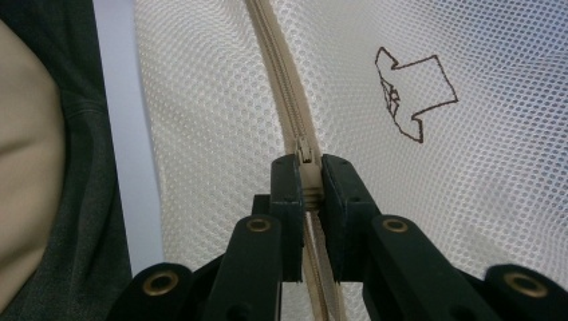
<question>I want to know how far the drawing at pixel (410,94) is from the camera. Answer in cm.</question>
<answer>19.1</answer>
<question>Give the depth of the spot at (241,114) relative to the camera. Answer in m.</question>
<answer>0.107</answer>
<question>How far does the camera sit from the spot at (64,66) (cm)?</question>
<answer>26.4</answer>
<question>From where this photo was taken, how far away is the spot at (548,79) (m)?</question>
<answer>0.182</answer>
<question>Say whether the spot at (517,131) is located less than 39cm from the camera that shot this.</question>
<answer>Yes</answer>
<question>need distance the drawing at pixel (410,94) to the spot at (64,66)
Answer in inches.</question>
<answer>11.6</answer>
